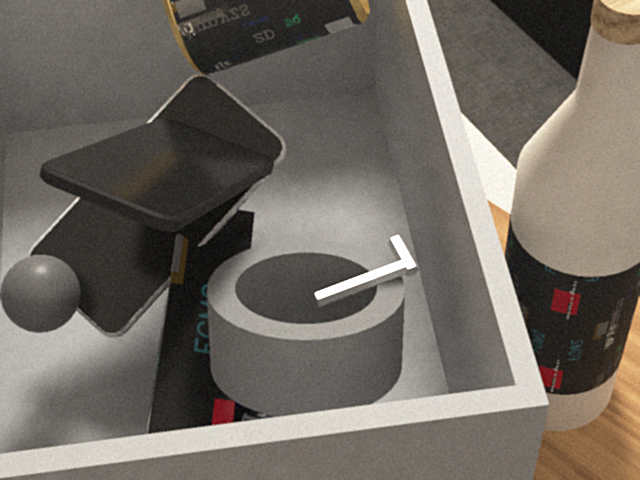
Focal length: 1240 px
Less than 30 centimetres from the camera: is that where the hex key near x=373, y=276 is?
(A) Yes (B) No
B

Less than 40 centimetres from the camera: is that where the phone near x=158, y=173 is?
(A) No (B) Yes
A

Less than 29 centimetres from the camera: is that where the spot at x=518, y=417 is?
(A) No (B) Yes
A

